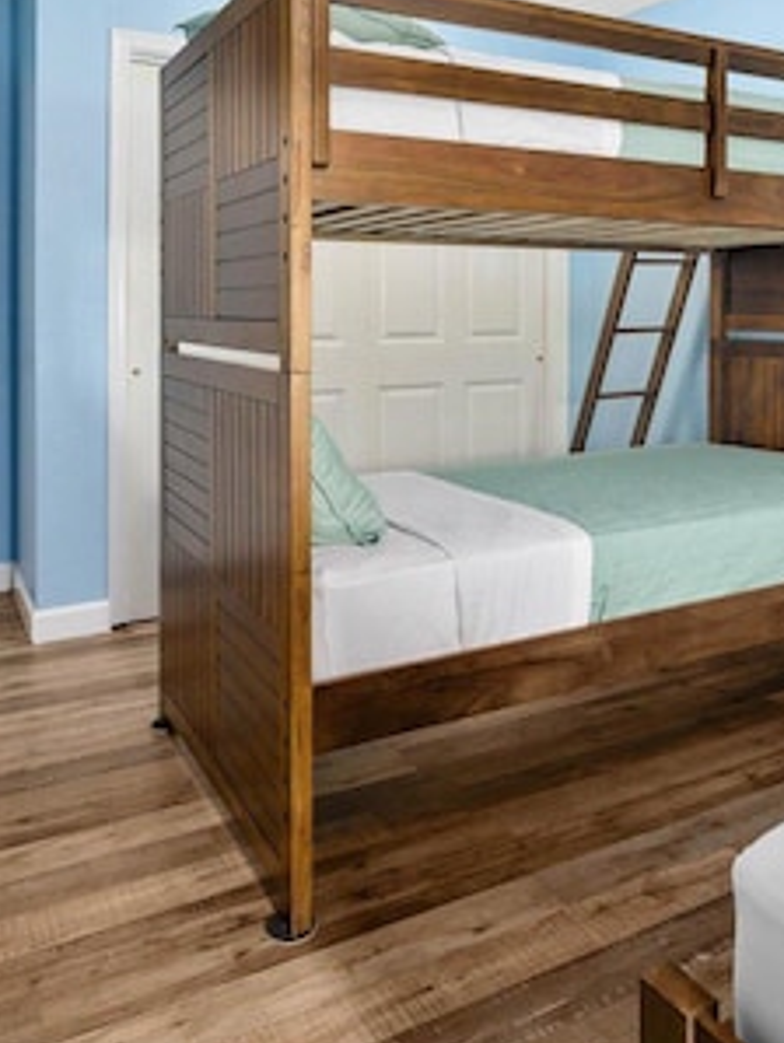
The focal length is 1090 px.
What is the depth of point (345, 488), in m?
2.264
